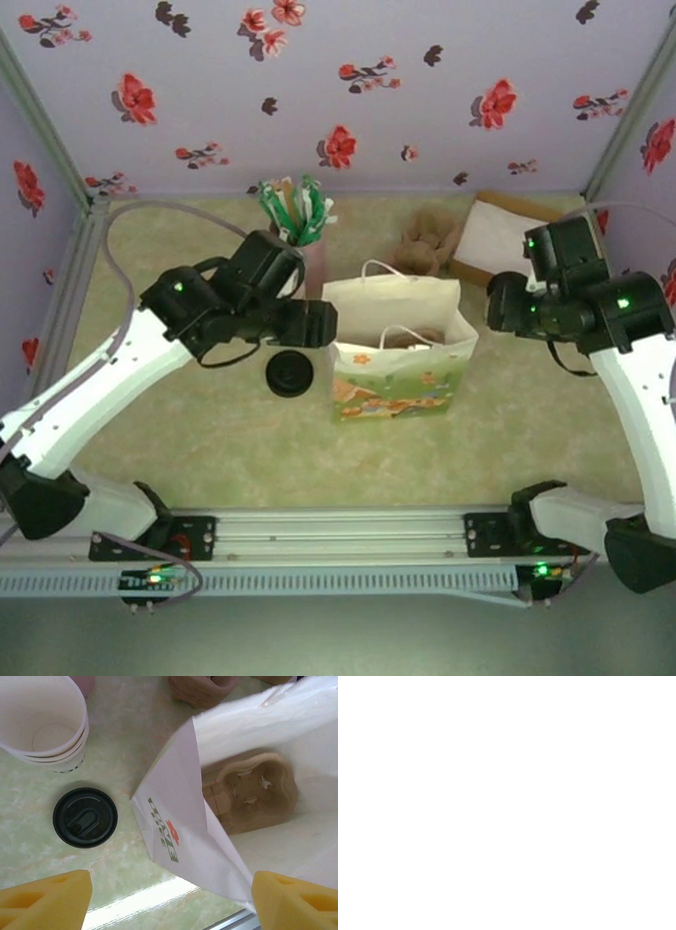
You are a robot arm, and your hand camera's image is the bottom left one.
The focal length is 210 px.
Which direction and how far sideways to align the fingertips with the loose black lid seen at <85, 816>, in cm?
Left by 12.2 cm.
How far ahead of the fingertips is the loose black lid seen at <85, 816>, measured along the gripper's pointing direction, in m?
Roughly 0.173 m.
